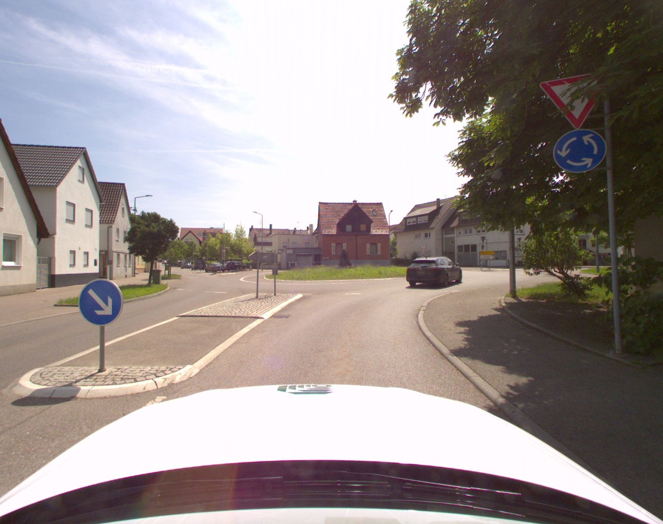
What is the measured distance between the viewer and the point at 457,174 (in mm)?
8821

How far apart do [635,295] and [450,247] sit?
51791 mm

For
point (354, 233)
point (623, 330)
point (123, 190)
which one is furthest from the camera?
point (354, 233)

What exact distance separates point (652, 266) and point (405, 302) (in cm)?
650

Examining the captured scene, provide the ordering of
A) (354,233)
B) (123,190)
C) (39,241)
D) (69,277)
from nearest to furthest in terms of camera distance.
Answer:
1. (39,241)
2. (69,277)
3. (123,190)
4. (354,233)

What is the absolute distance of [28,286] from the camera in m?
15.2

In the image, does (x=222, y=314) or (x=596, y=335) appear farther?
(x=222, y=314)

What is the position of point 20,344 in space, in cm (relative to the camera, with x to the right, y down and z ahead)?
(-587, 154, 573)

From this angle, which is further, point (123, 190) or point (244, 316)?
point (123, 190)

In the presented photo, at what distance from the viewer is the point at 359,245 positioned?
46633mm

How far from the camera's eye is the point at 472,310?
863cm

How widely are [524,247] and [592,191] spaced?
14.7ft

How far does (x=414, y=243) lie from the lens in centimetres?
5845

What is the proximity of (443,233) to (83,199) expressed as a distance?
4877cm

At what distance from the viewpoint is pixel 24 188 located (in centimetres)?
1461

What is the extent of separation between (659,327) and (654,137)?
254 centimetres

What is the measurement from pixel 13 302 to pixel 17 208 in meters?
5.73

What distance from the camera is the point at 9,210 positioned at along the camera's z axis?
1373cm

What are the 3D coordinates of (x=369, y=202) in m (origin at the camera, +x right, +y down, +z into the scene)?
(5.44, -8.87, 50.81)

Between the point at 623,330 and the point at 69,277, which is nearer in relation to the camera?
the point at 623,330

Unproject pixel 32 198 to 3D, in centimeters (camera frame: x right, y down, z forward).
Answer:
(-1477, -309, 1501)

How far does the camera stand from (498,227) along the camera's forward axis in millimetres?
9343

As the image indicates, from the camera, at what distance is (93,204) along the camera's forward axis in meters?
22.4
